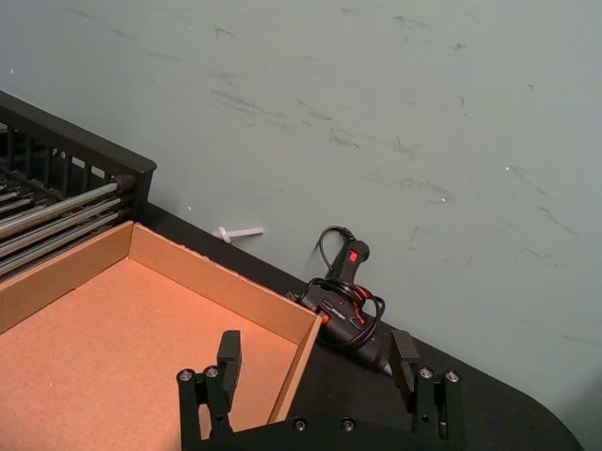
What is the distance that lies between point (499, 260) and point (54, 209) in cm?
39.1

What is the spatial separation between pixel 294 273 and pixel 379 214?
0.417 ft

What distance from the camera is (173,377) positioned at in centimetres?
26.7

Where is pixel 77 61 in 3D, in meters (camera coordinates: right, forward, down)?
(-0.273, 0.443, -0.205)

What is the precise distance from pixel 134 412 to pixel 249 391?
0.08 meters

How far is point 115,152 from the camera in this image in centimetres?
35.0

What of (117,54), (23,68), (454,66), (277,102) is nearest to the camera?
(454,66)

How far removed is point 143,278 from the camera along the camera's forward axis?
344 millimetres

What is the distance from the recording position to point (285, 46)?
36.2 cm

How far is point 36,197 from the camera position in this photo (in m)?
0.37

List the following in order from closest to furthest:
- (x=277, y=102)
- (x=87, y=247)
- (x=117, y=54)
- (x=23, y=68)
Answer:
1. (x=87, y=247)
2. (x=277, y=102)
3. (x=117, y=54)
4. (x=23, y=68)

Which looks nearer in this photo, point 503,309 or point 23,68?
point 503,309

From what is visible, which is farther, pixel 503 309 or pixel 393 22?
pixel 503 309

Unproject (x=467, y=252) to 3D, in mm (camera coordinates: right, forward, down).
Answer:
(167, 375, 22)

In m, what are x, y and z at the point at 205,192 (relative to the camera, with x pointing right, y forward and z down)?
(-0.118, 0.448, -0.047)

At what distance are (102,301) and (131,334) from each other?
0.144 feet

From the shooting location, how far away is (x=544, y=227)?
345 millimetres

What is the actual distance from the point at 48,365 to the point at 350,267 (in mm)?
256

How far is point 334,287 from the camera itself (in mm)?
354

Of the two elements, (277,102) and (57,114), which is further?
(57,114)

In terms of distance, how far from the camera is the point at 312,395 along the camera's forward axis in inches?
11.74

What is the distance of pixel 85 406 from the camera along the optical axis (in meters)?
0.23

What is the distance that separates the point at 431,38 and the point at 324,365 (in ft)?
1.00
